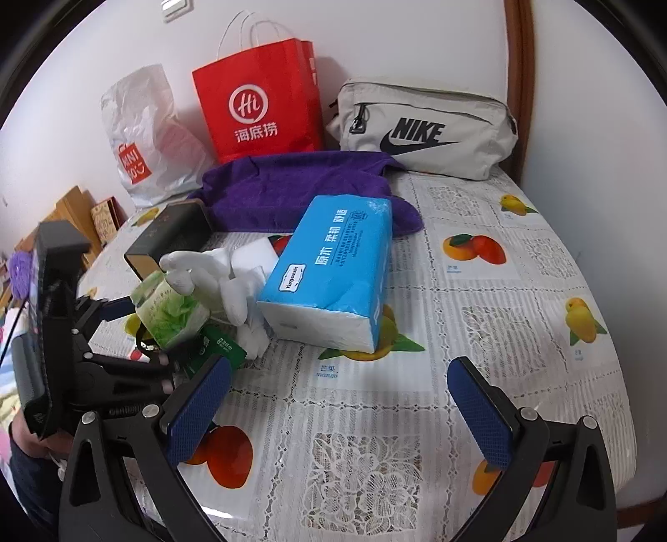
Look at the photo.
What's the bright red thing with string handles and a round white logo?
It's a shopping bag.
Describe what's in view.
A two-gripper view of a table with a fruit-print lace-pattern cover, holding shopping bags, a Nike bag, a cloth, a blue and white pack, white gloves and a few small items.
How far does the spot at <523, 394> lie from the point of view of this shot in centimeters? A rough figure will do.
16
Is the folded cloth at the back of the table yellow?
No, it's purple.
